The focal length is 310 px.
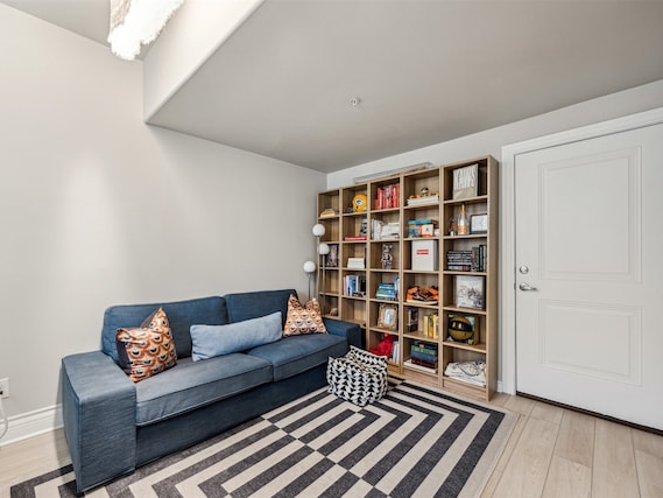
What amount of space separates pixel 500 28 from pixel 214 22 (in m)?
1.44

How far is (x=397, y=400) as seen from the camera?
7.93ft

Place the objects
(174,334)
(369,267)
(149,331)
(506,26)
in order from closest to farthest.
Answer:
1. (506,26)
2. (149,331)
3. (174,334)
4. (369,267)

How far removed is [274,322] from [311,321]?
40 centimetres

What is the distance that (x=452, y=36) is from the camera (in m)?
1.55

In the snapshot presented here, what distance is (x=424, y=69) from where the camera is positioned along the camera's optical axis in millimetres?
1827

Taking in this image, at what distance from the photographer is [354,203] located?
11.7 ft

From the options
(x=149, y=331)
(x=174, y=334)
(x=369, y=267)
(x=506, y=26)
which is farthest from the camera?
(x=369, y=267)

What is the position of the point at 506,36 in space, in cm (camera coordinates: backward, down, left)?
(-156, -108, -89)

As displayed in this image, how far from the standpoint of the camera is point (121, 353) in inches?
73.8

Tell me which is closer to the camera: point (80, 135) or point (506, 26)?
point (506, 26)

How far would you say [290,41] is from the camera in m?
1.56

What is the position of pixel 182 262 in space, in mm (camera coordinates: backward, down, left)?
(-2682, 124, 1324)

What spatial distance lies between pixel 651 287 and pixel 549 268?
561mm

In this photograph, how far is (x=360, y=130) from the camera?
8.85ft

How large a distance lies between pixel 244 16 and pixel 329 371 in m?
2.42

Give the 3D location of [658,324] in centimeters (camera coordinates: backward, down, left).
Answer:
(-202, 49, -213)

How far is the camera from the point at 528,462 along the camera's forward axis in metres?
1.73

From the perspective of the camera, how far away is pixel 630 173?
2.10m

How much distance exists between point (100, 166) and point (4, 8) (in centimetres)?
101

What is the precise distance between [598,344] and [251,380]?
2478 millimetres

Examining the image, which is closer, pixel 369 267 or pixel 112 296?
pixel 112 296
